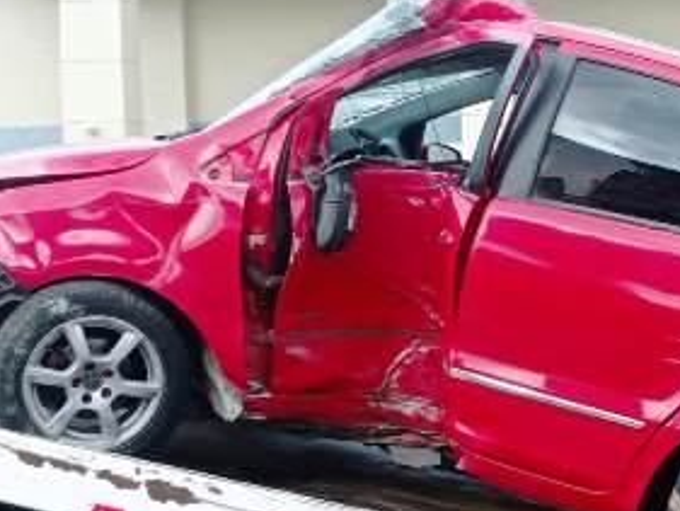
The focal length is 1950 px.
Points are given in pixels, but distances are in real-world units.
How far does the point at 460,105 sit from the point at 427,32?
1.49 feet

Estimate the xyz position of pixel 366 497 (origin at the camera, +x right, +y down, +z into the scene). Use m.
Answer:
(0.08, 0.75, 6.07)

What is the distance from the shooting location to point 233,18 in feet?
88.4

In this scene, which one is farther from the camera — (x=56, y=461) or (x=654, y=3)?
(x=654, y=3)

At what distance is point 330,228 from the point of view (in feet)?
19.2

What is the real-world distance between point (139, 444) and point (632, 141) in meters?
1.71

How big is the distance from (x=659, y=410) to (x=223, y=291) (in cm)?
135

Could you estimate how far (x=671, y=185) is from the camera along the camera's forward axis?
18.3 ft

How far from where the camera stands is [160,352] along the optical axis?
583cm

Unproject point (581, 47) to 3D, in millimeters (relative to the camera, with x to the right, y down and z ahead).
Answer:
(723, -622, 5811)

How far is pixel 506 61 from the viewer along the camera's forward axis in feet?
19.7

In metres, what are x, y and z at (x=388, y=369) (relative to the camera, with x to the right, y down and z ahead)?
(0.15, 0.35, 5.99)

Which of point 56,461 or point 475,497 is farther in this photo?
point 475,497

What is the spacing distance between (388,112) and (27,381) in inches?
58.1

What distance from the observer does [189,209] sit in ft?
19.4

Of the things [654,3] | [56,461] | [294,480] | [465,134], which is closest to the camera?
[56,461]

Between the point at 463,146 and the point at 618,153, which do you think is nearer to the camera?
the point at 618,153

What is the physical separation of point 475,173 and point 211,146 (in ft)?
2.67

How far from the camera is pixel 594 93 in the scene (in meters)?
5.75

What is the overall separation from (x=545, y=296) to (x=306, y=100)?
1.00 m

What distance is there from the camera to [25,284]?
233 inches

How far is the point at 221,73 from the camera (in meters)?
27.2

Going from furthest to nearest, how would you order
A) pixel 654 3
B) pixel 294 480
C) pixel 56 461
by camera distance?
pixel 654 3
pixel 294 480
pixel 56 461
